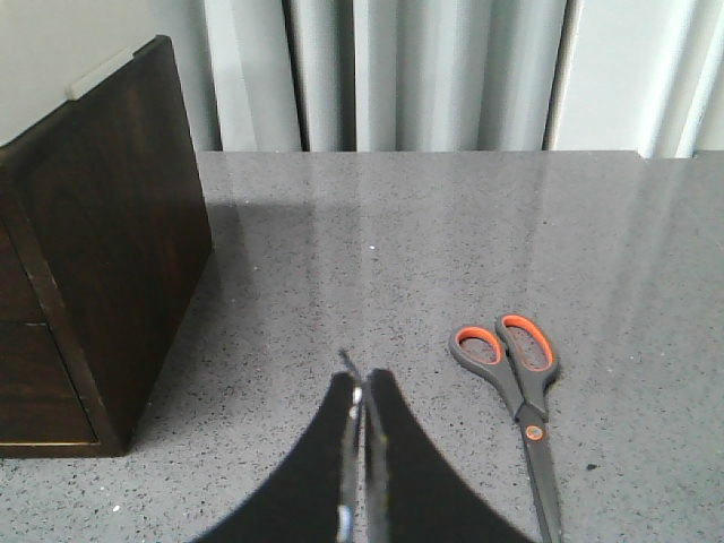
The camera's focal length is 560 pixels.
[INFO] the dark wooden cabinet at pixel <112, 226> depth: 34 centimeters
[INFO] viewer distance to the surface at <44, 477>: 35 centimeters
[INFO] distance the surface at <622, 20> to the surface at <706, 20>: 9 centimeters
